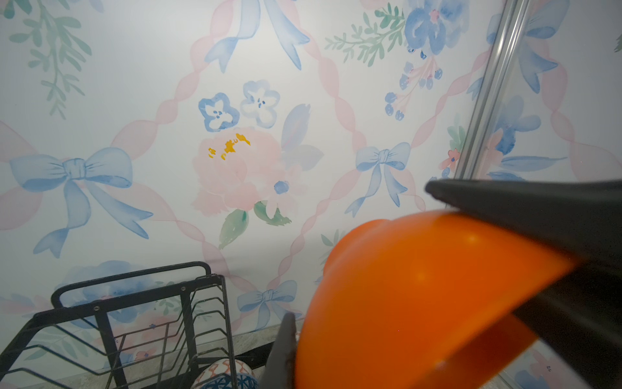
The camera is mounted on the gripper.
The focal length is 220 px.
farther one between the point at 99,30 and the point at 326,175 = point at 326,175
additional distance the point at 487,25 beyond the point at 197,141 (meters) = 0.090
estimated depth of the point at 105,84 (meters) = 0.312
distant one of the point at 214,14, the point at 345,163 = point at 345,163
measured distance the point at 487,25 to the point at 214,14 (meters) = 0.550
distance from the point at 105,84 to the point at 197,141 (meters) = 0.135
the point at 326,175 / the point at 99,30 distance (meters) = 0.404
